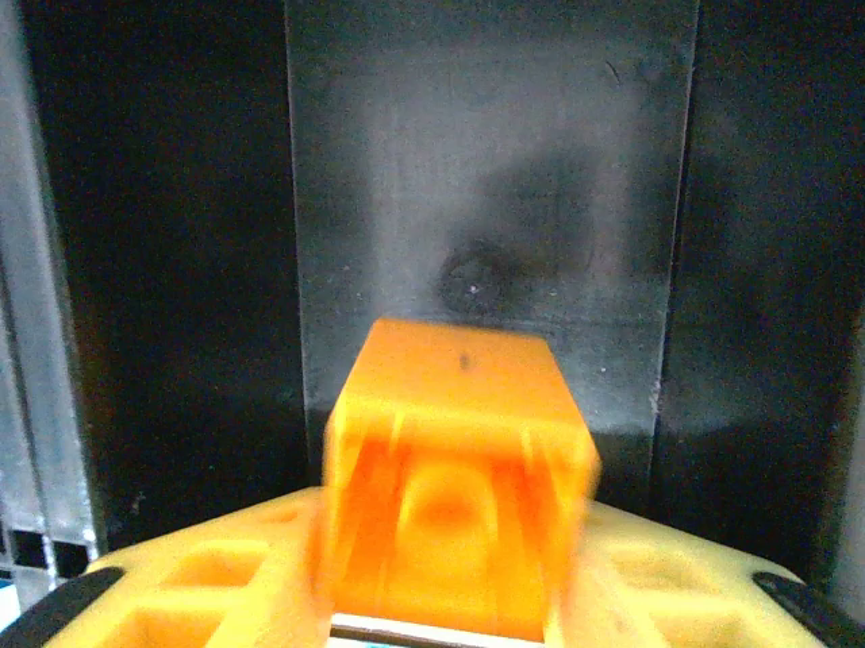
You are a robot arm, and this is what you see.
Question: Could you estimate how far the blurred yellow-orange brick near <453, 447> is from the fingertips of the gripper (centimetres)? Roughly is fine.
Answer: 3 cm

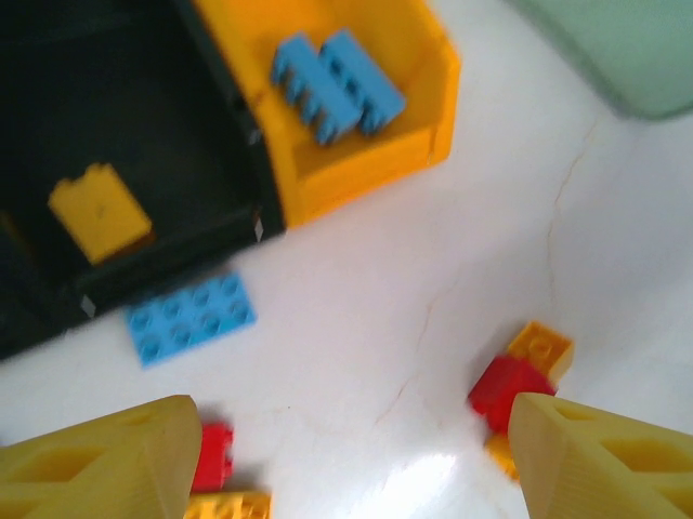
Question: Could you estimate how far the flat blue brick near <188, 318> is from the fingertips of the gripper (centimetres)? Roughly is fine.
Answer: 16 cm

